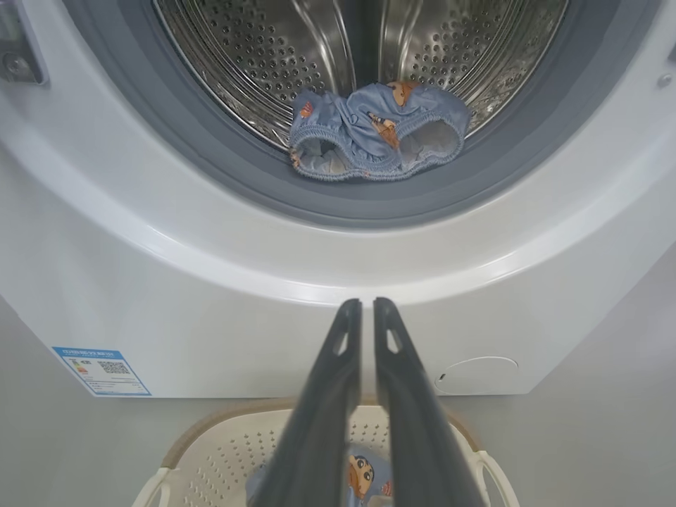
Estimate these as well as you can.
- Estimate the real-world distance between point (227, 58) and point (639, 459). Tell me briefly.
- The Euclidean distance from point (227, 58) to point (639, 459) measures 83.1 cm.
- Tell me which of point (5, 292) and point (227, 58) sits nearer to the lens. Answer in a sentence.
- Of point (5, 292) and point (227, 58), the camera is closer to point (5, 292).
- Estimate the true distance between point (81, 485) and point (179, 196). Tell me briefly.
- The straight-line distance between point (81, 485) and point (179, 196) is 36.2 cm.
- Please tell me the depth of point (179, 196) as seen from the camera. Answer in a sentence.
- From the viewpoint of this photo, point (179, 196) is 26.3 cm away.
- distance camera point (155, 398)
Tell me briefly.
- By my estimate, point (155, 398) is 44.8 cm from the camera.
- How far is point (573, 402) from me, looking through this camera? Tell me briefly.
- Point (573, 402) is at a depth of 48.1 cm.
- What distance is there between point (5, 292) and point (155, 398)? Tell me briefly.
- Point (5, 292) and point (155, 398) are 21.7 cm apart.
